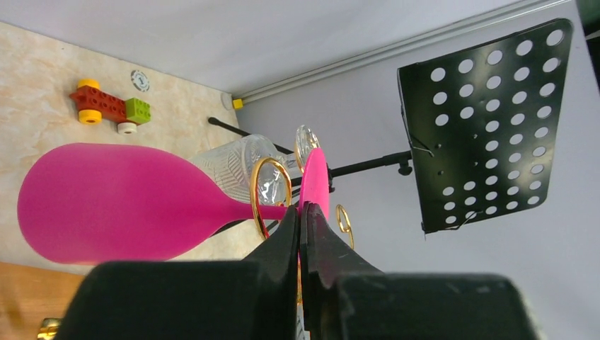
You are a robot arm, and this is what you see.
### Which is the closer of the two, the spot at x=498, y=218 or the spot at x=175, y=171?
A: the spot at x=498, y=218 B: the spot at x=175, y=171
B

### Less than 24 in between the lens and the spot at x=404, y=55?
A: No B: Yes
A

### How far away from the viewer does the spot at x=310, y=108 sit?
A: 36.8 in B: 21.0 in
A

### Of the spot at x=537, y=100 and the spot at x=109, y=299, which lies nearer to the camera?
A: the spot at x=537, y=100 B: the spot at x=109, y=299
B

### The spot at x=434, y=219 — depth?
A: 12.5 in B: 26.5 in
B

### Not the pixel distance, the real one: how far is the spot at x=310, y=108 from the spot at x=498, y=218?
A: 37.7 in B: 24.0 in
B

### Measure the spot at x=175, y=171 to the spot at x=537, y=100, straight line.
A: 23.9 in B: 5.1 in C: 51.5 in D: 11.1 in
A

